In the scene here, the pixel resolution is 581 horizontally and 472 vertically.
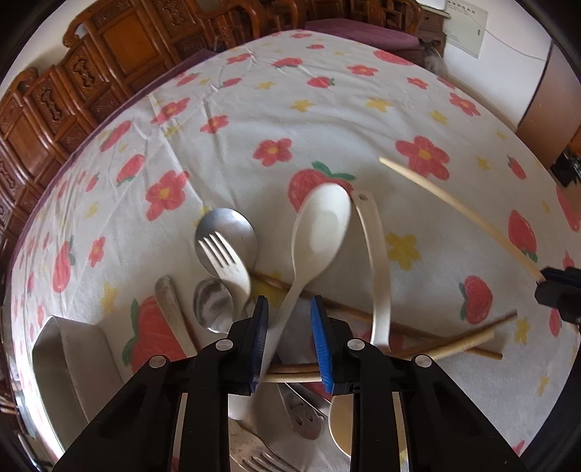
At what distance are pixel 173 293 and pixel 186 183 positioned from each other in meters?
0.102

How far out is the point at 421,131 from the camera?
0.175 meters

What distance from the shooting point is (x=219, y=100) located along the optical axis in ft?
0.782

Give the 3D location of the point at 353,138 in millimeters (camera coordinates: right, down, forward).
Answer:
(57, -97, 178)

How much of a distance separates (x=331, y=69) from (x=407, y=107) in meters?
0.129

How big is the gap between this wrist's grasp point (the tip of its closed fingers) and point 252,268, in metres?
0.035

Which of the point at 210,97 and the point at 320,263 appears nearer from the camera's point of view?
the point at 320,263

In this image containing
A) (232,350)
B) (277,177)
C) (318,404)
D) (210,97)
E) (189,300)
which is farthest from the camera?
(210,97)

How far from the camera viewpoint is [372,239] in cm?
12.7

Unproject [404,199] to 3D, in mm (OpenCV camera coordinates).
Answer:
(86, -36, 150)

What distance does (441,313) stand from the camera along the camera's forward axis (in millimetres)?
117

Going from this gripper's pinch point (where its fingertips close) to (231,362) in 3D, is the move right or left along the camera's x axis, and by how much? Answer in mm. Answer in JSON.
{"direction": "left", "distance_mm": 21}

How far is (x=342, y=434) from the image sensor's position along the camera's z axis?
8.2 centimetres

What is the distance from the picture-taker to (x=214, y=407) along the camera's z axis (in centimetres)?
4.9

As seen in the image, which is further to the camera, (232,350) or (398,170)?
(398,170)

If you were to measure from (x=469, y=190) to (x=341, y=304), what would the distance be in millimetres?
152

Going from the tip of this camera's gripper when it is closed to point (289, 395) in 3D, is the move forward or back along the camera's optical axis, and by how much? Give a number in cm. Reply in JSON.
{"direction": "back", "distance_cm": 1.8}

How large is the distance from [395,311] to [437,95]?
0.290 metres

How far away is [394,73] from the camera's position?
22.6cm

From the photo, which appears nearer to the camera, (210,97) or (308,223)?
(308,223)

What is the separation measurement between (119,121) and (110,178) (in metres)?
0.206

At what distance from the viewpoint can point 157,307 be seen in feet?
0.477

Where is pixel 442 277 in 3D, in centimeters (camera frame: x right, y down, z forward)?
(10.3, 2.1, 12.5)

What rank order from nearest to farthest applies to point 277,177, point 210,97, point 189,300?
1. point 189,300
2. point 277,177
3. point 210,97

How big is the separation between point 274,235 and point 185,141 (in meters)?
0.166

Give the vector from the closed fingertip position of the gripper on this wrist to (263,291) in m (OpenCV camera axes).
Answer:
(-0.016, -0.007, 0.009)

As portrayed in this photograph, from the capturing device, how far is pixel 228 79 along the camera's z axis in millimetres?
264
